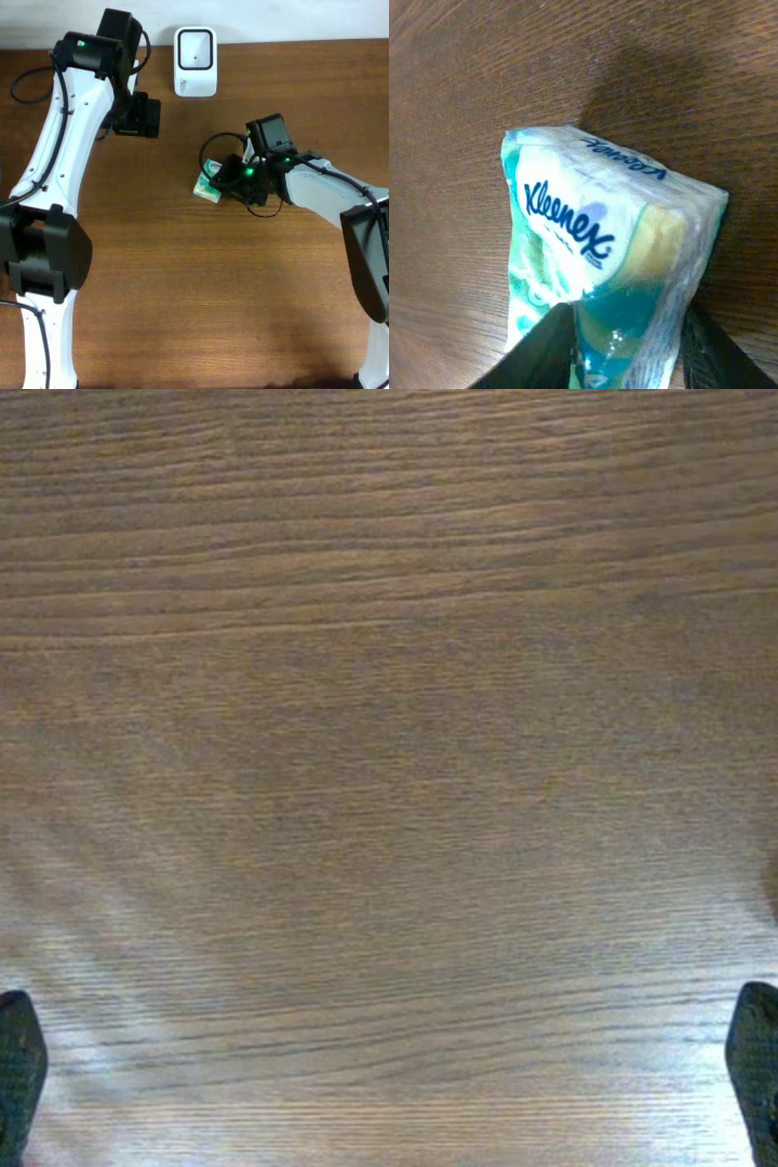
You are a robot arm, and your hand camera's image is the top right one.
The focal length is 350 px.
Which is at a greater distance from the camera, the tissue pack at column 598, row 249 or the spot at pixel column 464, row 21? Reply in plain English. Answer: It would be the spot at pixel column 464, row 21.
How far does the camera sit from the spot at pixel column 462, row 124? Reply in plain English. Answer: 15.2 centimetres from the camera.
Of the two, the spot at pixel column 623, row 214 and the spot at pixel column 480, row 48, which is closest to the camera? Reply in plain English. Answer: Going with the spot at pixel column 623, row 214.
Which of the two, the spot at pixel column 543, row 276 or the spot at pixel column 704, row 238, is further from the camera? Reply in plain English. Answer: The spot at pixel column 543, row 276 is the farther one.
